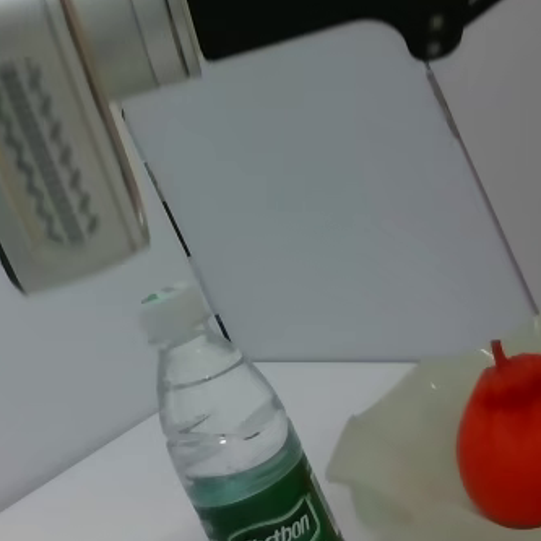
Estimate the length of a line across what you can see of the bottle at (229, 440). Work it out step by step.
True size ~ 5.8 cm
Opposite edges: (174, 465), (286, 416)
Size in pixels = sqrt((286 - 174)**2 + (465 - 416)**2) = 122 px
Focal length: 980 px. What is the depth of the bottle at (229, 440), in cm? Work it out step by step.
Depth = focal length * true size / size in pixels = 980 * 5.8 / 122 = 46.6 cm
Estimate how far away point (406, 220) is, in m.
0.726
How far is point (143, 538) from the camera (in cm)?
68.0
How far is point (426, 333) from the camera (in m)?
0.761
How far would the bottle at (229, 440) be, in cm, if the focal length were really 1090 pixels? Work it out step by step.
Depth = focal length * true size / size in pixels = 1090 * 5.8 / 122 = 51.8 cm
